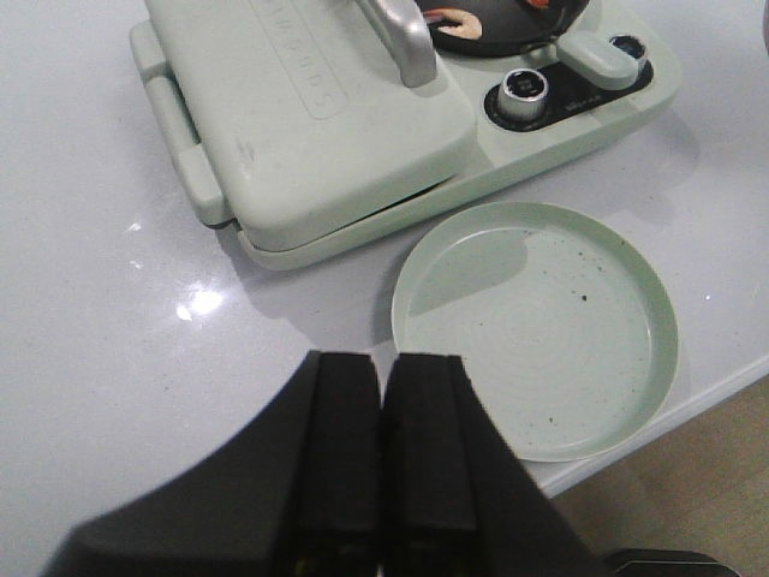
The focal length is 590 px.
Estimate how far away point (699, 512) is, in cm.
105.8
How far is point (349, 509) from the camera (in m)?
0.075
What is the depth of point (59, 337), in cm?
41.1
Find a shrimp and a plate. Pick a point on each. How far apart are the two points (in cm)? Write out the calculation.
Shrimp: pixel (465, 27), depth ≈ 47.2 cm
Plate: pixel (556, 317), depth ≈ 40.4 cm
Difference across the image ≈ 23.1 cm
Depth difference = 47.2 − 40.4 = 6.8 cm
Distance = √(difference across the image² + depth difference²) = √(23.1² + 6.8²) = 24.1 cm
